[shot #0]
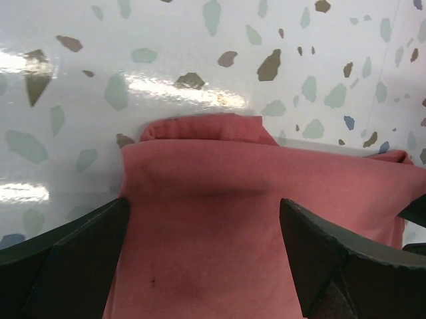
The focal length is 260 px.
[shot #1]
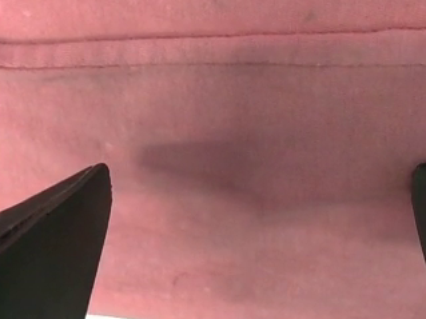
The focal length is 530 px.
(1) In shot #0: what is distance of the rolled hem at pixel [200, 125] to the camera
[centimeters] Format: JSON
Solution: {"value_cm": 15.4}
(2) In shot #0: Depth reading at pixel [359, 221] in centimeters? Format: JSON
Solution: {"value_cm": 21.0}
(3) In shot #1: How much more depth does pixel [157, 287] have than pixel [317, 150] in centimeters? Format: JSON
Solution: {"value_cm": 4.9}
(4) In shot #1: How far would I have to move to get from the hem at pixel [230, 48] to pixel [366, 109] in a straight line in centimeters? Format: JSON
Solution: {"value_cm": 4.1}
